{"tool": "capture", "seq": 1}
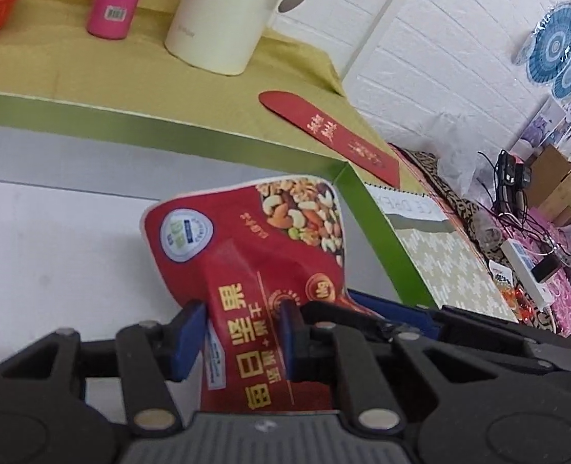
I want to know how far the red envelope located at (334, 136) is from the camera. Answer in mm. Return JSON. {"estimate_mm": 517}
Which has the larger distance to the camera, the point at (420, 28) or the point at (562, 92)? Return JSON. {"estimate": "point at (562, 92)"}
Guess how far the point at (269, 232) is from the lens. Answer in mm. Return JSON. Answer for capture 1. {"estimate_mm": 161}
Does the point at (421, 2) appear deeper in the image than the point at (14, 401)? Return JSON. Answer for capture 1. {"estimate": true}
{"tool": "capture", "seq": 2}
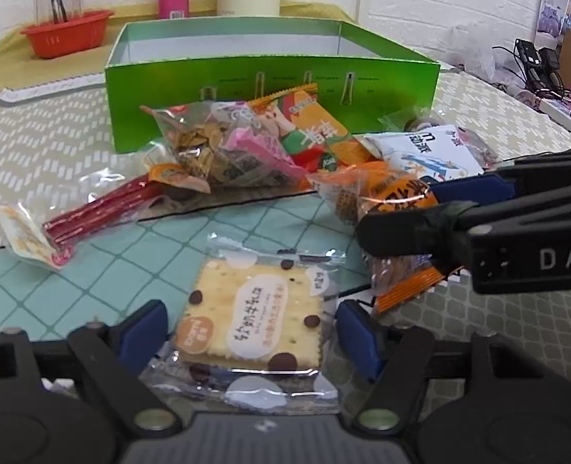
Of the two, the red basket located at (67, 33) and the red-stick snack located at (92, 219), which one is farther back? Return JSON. {"estimate": "red basket"}
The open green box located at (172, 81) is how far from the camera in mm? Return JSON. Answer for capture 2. {"estimate_mm": 243}
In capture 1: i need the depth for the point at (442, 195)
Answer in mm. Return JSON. {"estimate_mm": 798}
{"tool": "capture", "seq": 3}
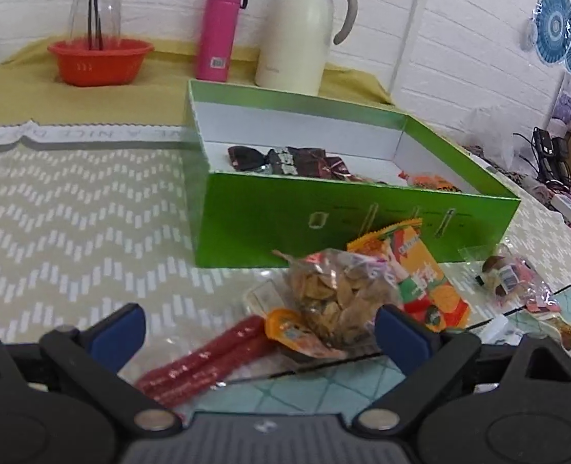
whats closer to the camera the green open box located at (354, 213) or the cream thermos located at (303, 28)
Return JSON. {"estimate": "green open box"}
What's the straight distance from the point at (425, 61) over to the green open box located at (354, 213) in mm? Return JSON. {"estimate_mm": 846}
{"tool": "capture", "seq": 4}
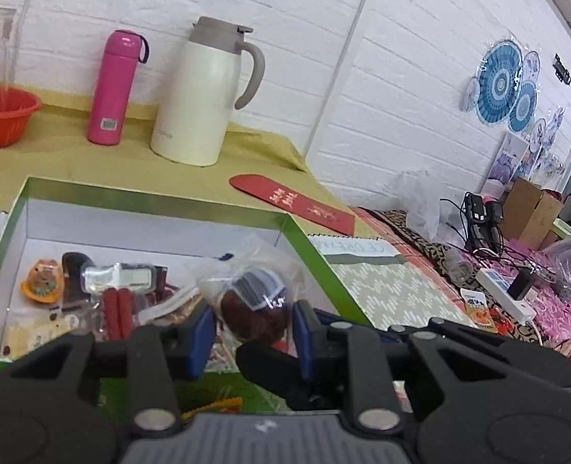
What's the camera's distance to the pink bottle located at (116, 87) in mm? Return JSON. {"estimate_mm": 562}
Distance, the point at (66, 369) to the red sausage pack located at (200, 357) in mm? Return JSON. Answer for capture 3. {"estimate_mm": 110}
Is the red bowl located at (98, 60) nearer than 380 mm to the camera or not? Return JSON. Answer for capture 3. {"estimate": false}
